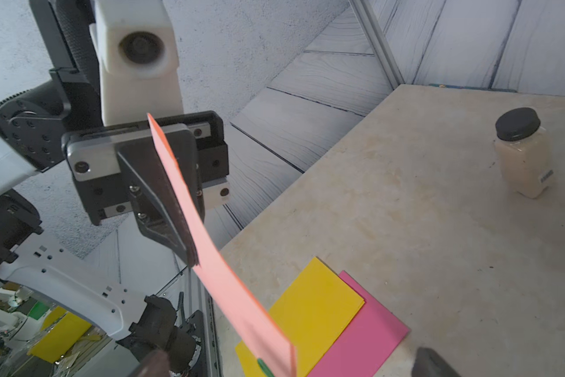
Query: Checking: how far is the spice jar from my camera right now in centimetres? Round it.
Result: 34 centimeters
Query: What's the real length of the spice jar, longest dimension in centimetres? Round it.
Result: 11 centimeters
